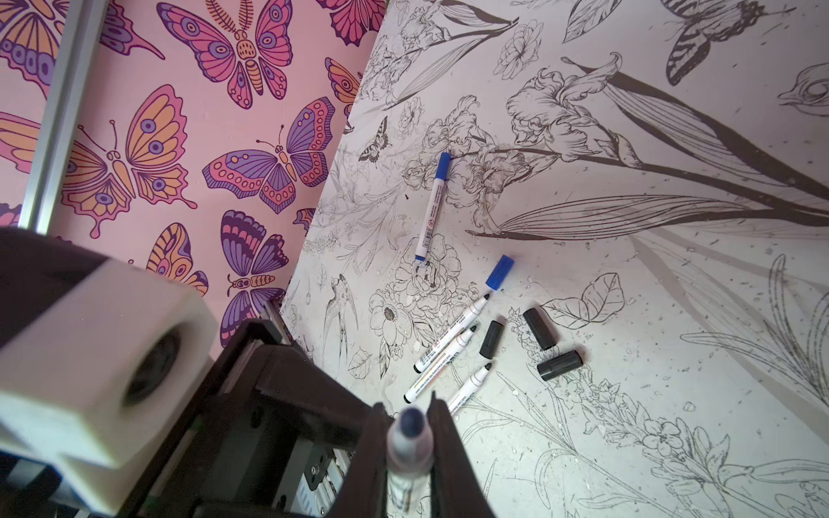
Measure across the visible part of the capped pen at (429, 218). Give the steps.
Real size ≈ 13.9 cm
Opposite edges: (419, 261), (447, 152)
Size in pixels = √((447 - 419)² + (261 - 152)²) = 113 px
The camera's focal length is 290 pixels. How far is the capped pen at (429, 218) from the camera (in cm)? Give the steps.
Distance = focal length × real size / size in pixels = 290 × 13.9 / 113 = 35.7 cm
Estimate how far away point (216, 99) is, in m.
0.533
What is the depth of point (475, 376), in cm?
29.6
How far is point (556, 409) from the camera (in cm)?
25.0
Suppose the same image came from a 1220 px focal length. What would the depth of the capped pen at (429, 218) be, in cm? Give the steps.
Distance = focal length × real size / size in pixels = 1220 × 13.9 / 113 = 150.1 cm
